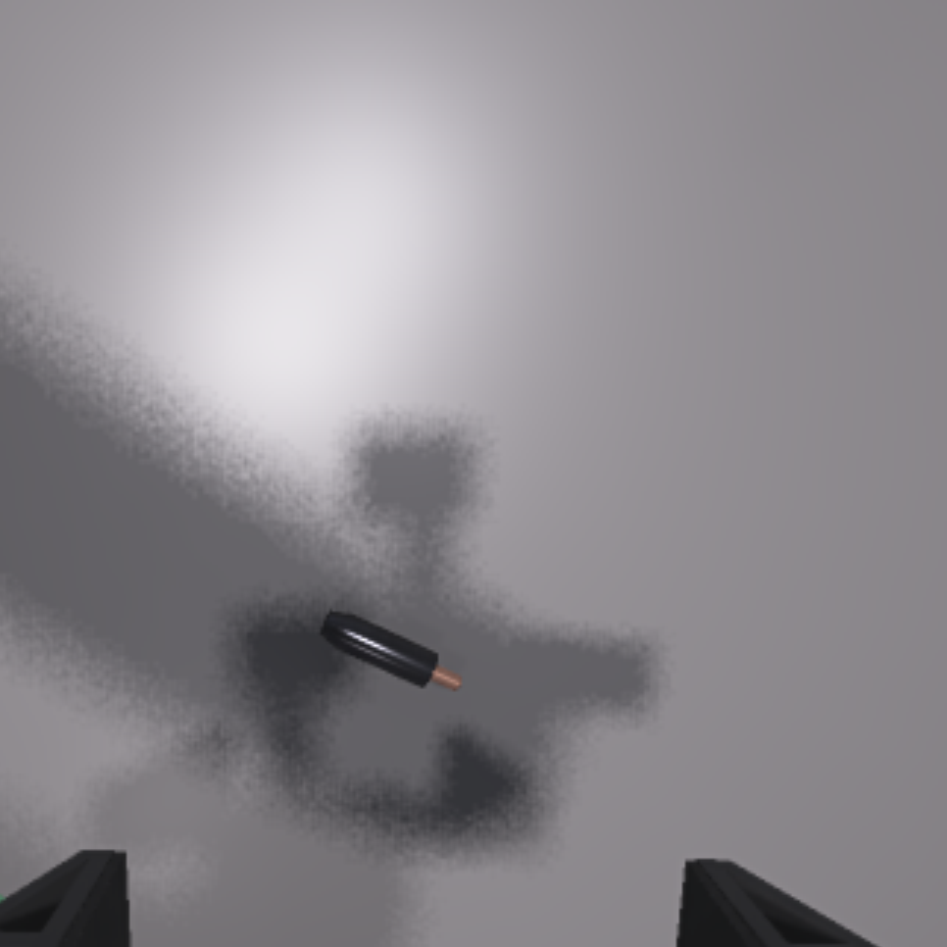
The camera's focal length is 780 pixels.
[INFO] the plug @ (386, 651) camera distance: 24 centimetres
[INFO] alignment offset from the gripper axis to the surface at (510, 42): Right: 4 centimetres, then up: 16 centimetres
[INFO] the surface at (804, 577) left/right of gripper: Right
